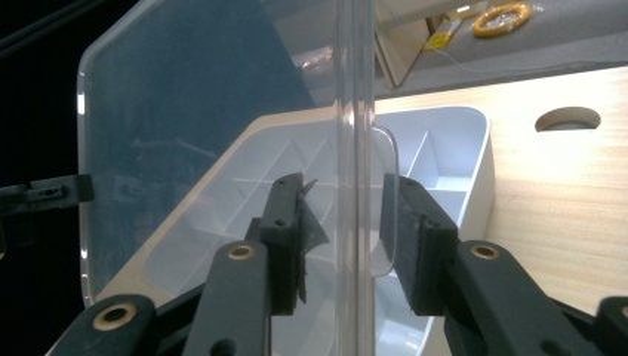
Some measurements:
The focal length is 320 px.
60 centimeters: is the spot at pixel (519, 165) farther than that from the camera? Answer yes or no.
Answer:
no
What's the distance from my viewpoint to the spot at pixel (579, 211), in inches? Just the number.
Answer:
9.8
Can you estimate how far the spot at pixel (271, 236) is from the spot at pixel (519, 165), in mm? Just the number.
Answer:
309
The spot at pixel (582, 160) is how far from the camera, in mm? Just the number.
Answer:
278
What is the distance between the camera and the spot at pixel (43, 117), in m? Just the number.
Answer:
0.952
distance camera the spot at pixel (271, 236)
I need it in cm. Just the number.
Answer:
7.5
